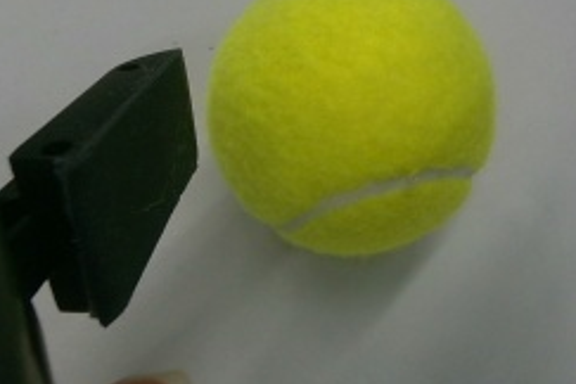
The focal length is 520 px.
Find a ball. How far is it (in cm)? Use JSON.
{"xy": [354, 110], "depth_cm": 9.0}
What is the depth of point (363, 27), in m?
0.09
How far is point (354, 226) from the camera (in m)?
0.10
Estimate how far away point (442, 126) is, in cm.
9.6
